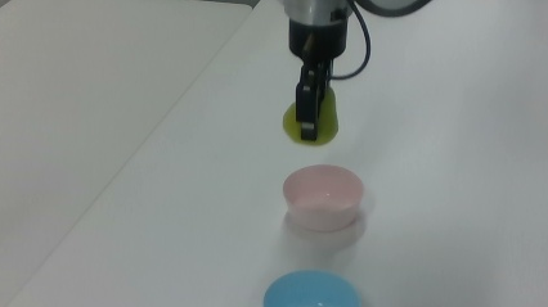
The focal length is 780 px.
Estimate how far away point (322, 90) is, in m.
1.02
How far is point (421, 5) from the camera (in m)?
0.83
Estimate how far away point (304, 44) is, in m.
0.97
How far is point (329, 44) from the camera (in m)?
0.97
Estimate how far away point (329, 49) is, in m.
0.98
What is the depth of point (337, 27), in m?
0.96
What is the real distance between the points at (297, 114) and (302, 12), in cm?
13.6
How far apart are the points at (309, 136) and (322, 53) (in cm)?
12.5
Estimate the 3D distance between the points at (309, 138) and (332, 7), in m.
0.19
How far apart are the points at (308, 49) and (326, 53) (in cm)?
2.3
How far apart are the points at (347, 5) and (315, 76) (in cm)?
9.9
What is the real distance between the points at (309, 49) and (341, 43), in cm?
4.2
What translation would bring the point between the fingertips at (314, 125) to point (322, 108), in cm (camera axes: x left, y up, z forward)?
-1.3, 2.5, 1.7
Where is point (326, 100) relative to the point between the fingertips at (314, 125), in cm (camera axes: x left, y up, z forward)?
-1.7, 3.5, 0.7
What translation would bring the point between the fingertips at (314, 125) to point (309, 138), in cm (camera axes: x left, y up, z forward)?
1.1, -2.0, -3.9
